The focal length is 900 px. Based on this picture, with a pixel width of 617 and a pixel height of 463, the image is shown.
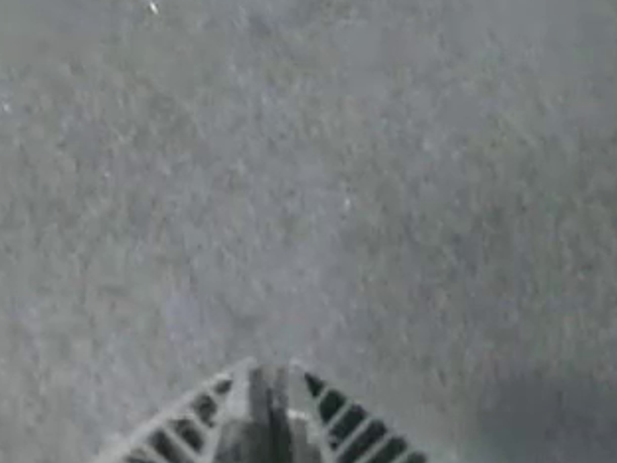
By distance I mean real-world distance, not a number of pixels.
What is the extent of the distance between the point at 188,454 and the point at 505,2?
9.7 cm

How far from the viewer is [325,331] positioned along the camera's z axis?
154 millimetres

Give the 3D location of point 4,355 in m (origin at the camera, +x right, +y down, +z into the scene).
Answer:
(-0.058, 0.024, 0.174)

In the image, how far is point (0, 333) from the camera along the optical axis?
175mm

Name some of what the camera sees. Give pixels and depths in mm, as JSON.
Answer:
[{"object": "black bench", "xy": [511, 50], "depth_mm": 155}]

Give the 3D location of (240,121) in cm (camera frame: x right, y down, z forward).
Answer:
(-1.3, -2.0, 16.9)

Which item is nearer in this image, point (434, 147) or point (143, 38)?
point (434, 147)

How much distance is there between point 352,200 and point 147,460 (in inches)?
2.66

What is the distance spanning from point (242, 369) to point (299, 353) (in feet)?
0.10

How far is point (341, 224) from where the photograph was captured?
158mm

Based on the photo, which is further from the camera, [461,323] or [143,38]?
[143,38]

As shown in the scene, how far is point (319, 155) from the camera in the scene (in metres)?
0.16

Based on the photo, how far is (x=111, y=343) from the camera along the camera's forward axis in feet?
0.55

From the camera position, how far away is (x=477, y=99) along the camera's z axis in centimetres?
15.5

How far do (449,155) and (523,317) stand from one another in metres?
0.03

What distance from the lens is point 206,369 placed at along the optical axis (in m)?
0.16

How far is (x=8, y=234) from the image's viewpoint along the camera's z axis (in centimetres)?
18.0
